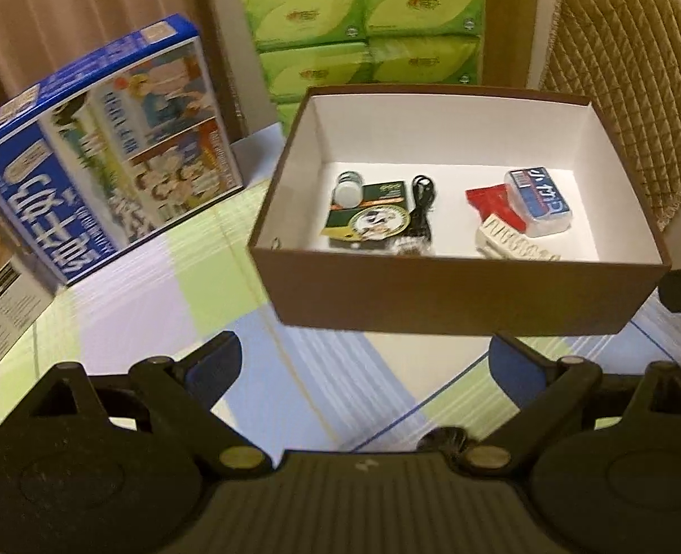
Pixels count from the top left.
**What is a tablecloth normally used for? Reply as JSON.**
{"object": "tablecloth", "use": "covering and protecting a table"}

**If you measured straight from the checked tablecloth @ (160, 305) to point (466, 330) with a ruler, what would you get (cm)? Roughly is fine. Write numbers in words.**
thirty-three centimetres

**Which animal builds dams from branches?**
The beaver

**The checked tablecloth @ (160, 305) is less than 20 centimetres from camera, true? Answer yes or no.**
no

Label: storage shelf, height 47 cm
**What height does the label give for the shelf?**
47 cm

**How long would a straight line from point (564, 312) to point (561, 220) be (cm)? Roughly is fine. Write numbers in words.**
fourteen centimetres

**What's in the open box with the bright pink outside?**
The open box is brown outside, not pink, and it holds a few small items including a black cable.

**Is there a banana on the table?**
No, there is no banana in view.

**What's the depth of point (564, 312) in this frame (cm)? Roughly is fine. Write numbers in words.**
thirty-three centimetres

